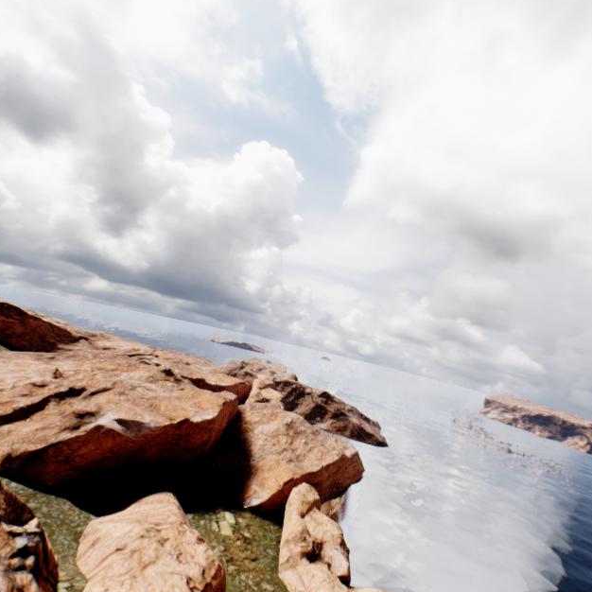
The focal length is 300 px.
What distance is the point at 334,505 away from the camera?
4779 centimetres

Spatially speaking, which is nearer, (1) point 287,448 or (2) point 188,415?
(2) point 188,415

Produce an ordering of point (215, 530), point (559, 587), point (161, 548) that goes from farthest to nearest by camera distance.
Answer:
point (559, 587) > point (215, 530) > point (161, 548)

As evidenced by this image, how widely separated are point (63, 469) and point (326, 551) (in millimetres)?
28261

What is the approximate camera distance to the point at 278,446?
52.8m

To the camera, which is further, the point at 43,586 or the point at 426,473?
the point at 426,473

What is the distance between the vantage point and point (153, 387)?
49701 millimetres

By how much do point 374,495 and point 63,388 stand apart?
172 feet

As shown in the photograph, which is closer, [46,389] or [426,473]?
[46,389]

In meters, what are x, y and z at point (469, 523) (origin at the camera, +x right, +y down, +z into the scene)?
(30.07, 39.74, 52.12)

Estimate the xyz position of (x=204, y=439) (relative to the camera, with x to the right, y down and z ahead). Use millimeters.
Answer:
(-13064, 20746, 43092)

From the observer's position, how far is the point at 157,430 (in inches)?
1399

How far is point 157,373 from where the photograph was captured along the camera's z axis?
5935 cm

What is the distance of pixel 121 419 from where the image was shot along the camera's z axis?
33091 mm

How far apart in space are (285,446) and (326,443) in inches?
328

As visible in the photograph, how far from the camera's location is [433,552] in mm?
41807

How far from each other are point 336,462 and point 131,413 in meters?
31.3

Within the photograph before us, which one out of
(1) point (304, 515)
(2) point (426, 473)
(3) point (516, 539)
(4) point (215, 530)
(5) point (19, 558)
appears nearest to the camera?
(5) point (19, 558)

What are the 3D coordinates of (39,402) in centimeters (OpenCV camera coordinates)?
(-2960, 1247, 3476)

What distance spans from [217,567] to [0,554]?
13320mm

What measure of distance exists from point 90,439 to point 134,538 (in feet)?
38.2

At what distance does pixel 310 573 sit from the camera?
28868 mm

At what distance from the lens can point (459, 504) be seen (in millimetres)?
58330
